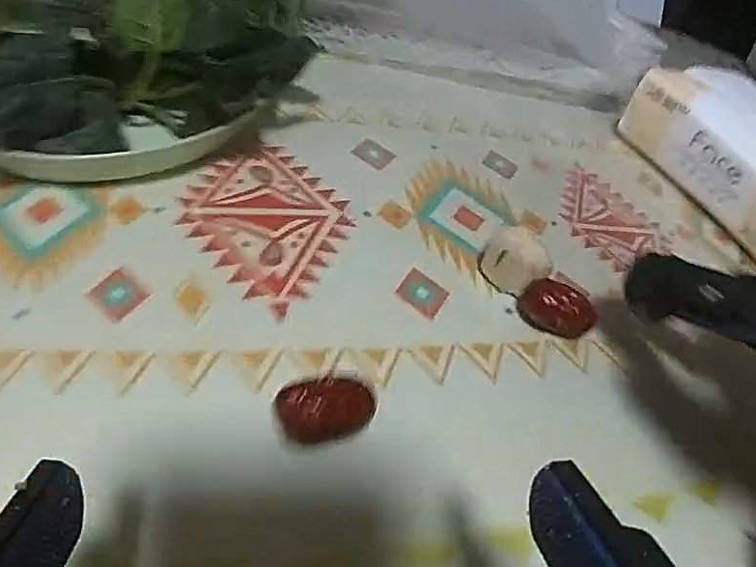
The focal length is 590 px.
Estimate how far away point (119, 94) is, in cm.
23.3
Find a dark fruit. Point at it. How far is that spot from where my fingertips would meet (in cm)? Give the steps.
Where the fingertips would meet: at (306, 455), depth ≈ 13.1 cm
Dark fruit: at (315, 411), depth ≈ 16.7 cm
Ahead = object depth − fingertip depth = 16.7 − 13.1 = 3.6 cm
Right of the fingertips ≈ 0.2 cm
Down from the fingertips ≈ -0.3 cm
Distance = √(ahead² + right² + down²) = √(3.6² + 0.2² + (-0.3)²) = 3.6 cm
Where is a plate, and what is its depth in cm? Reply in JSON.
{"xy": [154, 149], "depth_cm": 22.7}
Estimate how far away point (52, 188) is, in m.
0.233
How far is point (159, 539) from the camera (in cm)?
15.1
